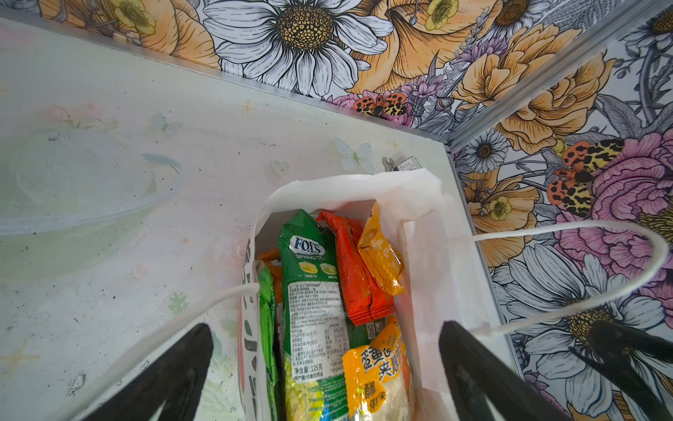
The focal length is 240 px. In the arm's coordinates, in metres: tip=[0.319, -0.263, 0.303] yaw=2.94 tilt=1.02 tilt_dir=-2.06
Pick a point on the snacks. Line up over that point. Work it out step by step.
Snacks: pixel (314, 292)
Going straight down, the gripper lands at: (271, 338)
Error right in the picture ≈ 0.028 m
Error up in the picture ≈ 0.030 m
Picture right, in the arm's axes = (cos(yaw), sin(yaw)) = (cos(2.94), sin(2.94)) = (-0.980, 0.200)
Picture up, in the arm's axes = (-sin(yaw), cos(yaw)) = (-0.200, -0.980)
Move = error right · picture right + error up · picture up = 0.028 · (-0.980, 0.200) + 0.030 · (-0.200, -0.980) = (-0.033, -0.024) m
Goal = tip + move = (0.319, -0.263) + (-0.033, -0.024) = (0.286, -0.287) m
Length of the move = √((-0.033)² + (-0.024)²) = 0.041 m
Already lined up (within 0.02 m)? 0.041 ≥ 0.02, so no
